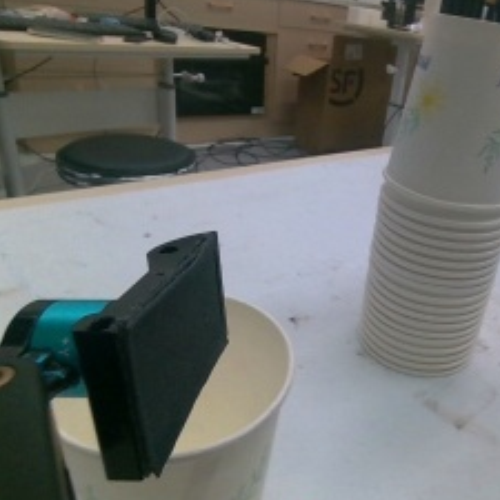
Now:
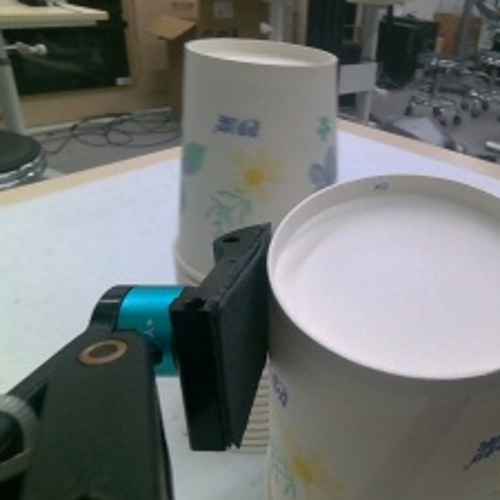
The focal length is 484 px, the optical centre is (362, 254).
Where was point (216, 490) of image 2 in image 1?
[385, 396]
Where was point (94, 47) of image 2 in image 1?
[235, 81]
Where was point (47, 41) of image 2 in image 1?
[201, 72]
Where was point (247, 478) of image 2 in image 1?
[409, 393]
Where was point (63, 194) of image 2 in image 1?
[243, 177]
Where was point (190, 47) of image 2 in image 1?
[431, 31]
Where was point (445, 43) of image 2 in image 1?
out of view
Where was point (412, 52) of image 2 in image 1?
out of view
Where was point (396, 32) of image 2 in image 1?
out of view
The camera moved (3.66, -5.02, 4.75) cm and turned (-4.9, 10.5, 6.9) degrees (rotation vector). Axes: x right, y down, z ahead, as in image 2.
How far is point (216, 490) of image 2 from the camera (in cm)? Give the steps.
In image 1: (385, 396)
Lens distortion: small
With the camera's turn undone = (385, 396) rotated by (4.9, -10.5, -6.9) degrees = (311, 354)
Shift in y = 354 - 490 = -136 px
Pixels from centre = 354 - 254 = 100 px
Depth = (focal length × move down - pixels from centre × move ahead) / shift = (484 × (-5.02) - 100 × 4.75) / (-136) = (-2429.68 - 475) / (-136) = -2904.68 / (-136) = 21.4 cm
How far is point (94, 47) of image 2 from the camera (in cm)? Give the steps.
In image 1: (235, 81)
Lens distortion: small
With the camera's turn undone = (235, 81) rotated by (4.9, -10.5, -6.9) degrees = (102, 42)
Shift in x = 102 - 94 = 8 px, too small to triangulate
Estimated depth ≈ 242.8 cm
